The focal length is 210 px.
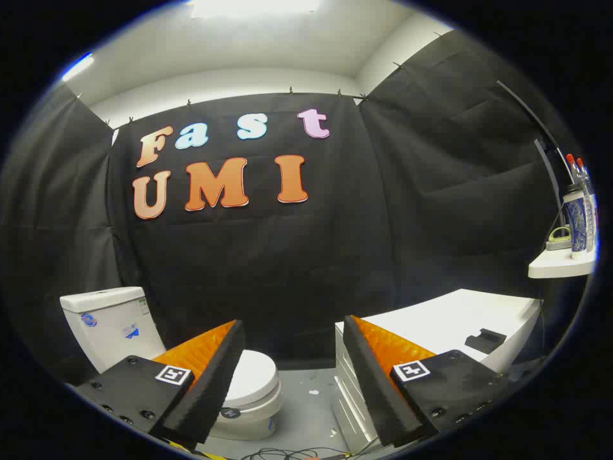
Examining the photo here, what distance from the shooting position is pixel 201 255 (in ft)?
3.63

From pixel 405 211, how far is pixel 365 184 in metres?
0.31

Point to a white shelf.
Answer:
(560,264)

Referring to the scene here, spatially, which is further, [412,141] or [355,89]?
[355,89]

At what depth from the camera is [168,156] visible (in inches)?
45.58

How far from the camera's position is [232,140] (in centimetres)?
120.9

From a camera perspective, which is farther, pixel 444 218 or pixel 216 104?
pixel 216 104

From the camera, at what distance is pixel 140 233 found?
109.3 cm

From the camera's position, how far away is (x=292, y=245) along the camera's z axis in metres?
1.16

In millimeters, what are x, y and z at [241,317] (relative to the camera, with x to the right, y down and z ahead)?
(-373, 585, 1077)

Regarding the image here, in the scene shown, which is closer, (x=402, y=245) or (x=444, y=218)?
(x=444, y=218)

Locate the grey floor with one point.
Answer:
(308,409)

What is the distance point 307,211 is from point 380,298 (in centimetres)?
74.3

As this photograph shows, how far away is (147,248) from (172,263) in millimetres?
245

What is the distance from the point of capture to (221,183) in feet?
3.82

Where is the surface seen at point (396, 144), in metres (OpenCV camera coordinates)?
(0.548, -0.591, 1.081)

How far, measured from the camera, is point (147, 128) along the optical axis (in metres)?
1.17

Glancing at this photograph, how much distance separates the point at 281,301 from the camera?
1.11 meters

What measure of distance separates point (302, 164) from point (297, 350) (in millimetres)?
1305
